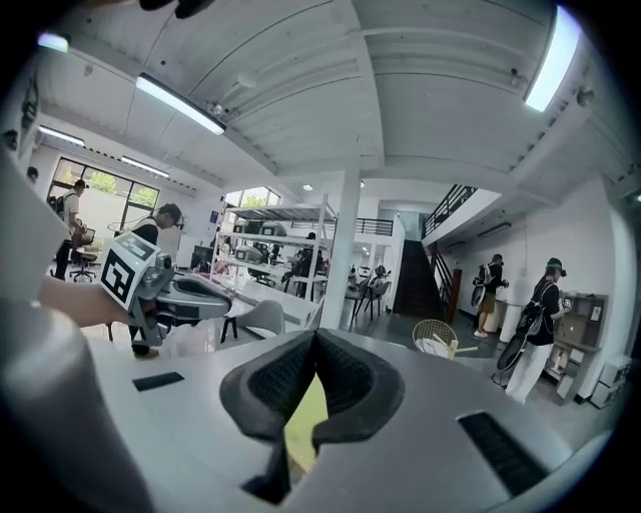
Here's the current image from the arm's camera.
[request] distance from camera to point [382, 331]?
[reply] 221.8 centimetres.
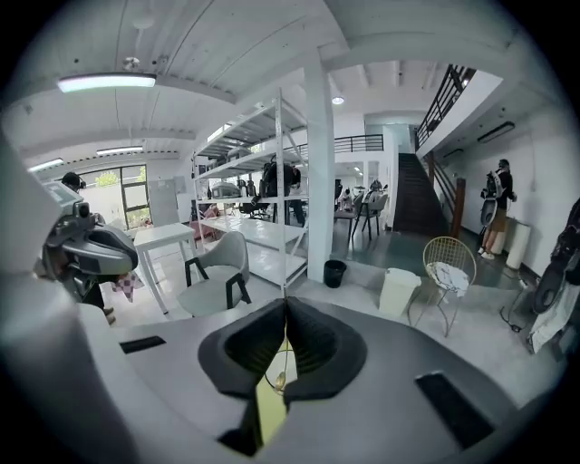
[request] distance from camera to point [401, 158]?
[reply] 430.4 centimetres.
